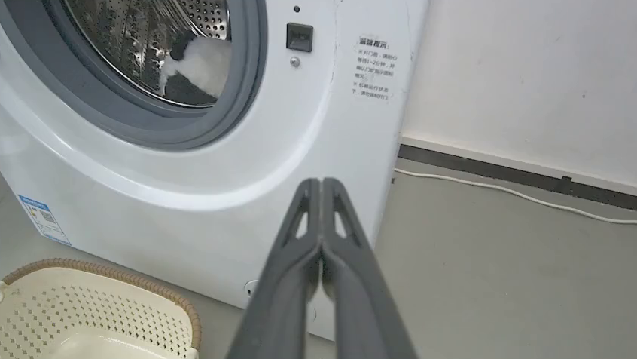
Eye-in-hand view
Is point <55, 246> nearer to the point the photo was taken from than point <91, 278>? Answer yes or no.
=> no
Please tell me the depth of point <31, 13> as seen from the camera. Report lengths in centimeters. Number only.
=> 41.1
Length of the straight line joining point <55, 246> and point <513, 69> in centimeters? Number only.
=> 97.5
